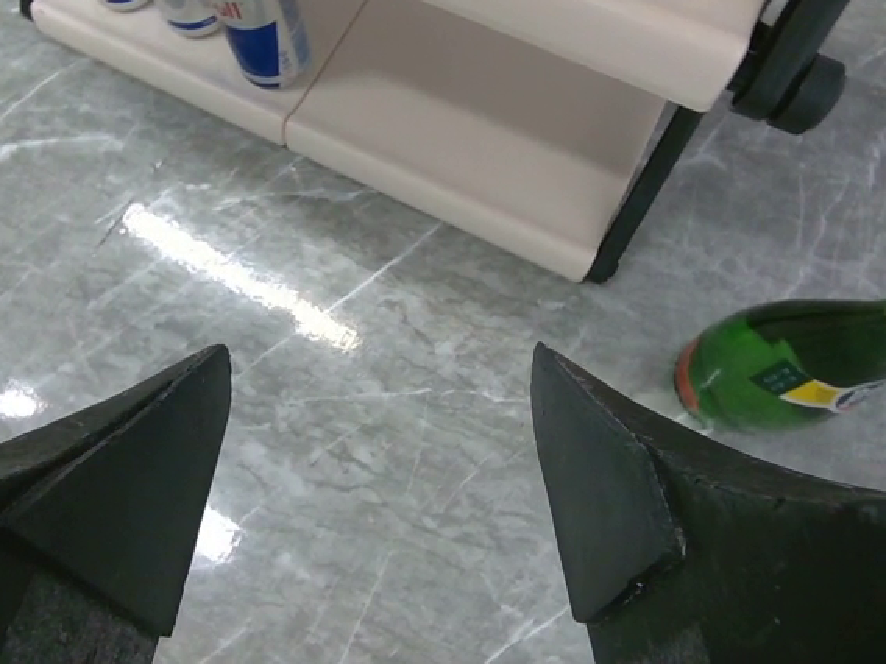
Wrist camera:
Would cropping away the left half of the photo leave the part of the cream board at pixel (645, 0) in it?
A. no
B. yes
B

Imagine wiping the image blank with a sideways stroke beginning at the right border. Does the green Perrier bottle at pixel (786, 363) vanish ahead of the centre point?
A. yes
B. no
A

